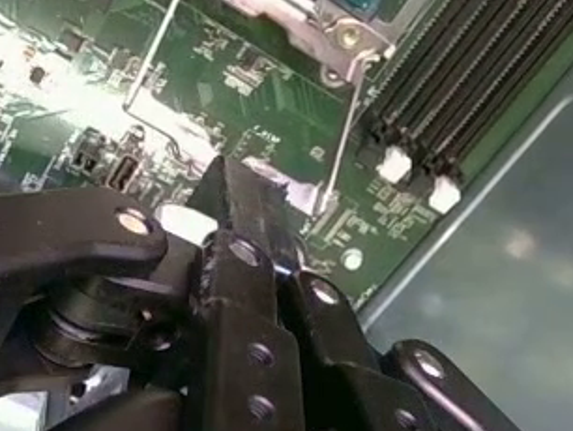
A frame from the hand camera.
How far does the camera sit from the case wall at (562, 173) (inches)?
9.3 in.
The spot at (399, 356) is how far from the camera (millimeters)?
The spot at (399, 356) sits about 123 mm away.
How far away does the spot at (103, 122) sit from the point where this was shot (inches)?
I'd say 9.6 in.
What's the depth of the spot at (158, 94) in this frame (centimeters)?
24.2 cm.
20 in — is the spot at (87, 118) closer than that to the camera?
yes
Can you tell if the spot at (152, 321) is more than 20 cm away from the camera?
no
